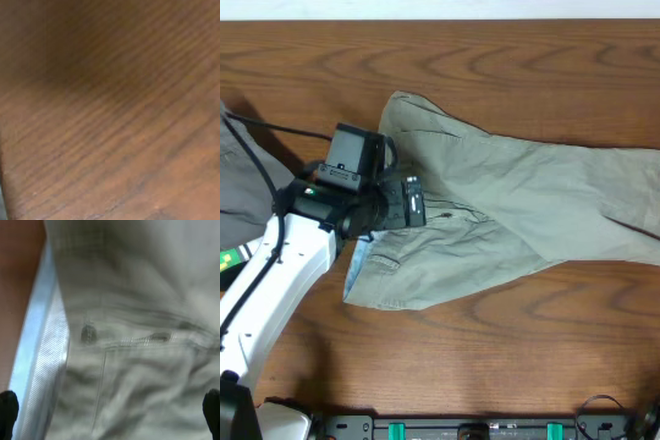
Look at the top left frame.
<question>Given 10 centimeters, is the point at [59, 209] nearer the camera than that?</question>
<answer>No</answer>
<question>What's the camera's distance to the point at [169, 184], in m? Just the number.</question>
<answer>0.244</answer>
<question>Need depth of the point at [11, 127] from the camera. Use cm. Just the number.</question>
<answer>24.9</answer>
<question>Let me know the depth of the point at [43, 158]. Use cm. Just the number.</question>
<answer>24.6</answer>
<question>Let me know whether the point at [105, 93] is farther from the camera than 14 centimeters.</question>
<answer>Yes</answer>
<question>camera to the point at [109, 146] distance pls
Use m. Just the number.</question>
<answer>0.248</answer>
